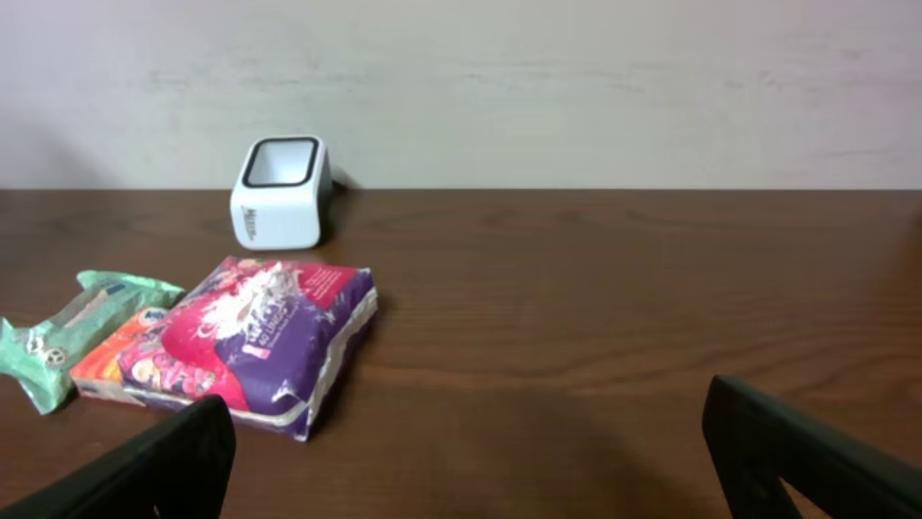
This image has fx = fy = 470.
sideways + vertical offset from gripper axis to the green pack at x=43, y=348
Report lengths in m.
Move 0.278 m to the left and 0.113 m down.
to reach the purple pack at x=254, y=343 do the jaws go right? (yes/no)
No
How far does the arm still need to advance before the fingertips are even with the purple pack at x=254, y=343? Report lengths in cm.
Roughly 15.9 cm.
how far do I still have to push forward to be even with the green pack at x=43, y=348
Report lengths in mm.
Around 184 mm forward.
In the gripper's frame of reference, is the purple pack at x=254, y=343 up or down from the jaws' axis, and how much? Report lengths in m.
It's 0.091 m down in the gripper's frame.
